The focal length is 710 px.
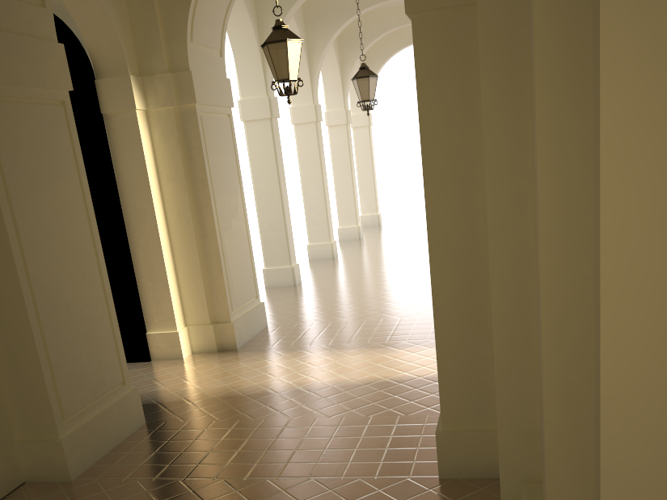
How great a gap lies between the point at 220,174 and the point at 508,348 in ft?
24.3

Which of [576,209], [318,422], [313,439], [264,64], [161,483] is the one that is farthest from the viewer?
[264,64]

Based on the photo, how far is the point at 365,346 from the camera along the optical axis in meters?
10.2

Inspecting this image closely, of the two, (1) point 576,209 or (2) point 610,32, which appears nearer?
(2) point 610,32

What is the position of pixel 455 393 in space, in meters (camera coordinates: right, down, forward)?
(0.99, 1.16, 5.63)

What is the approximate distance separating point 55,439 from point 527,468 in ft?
14.5

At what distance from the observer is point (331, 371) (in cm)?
915

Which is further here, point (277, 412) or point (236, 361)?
point (236, 361)

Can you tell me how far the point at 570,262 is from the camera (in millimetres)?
3588

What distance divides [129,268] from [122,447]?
3782 mm

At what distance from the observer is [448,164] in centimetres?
539

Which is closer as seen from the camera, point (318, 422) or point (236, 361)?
point (318, 422)

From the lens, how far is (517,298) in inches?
174

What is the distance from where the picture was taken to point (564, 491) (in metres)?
3.76

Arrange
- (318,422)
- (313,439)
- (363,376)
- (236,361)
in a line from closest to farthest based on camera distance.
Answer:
(313,439), (318,422), (363,376), (236,361)

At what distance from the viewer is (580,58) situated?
11.3 ft

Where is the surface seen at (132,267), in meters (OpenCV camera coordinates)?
(-2.94, 0.28, 10.64)

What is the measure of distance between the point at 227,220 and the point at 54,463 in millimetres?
5338

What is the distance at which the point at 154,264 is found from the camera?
10.6 meters

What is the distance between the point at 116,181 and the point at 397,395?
17.3ft

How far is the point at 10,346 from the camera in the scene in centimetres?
651

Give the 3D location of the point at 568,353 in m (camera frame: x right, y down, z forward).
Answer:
(1.24, 0.54, 3.65)

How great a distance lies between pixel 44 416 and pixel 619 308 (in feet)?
17.6
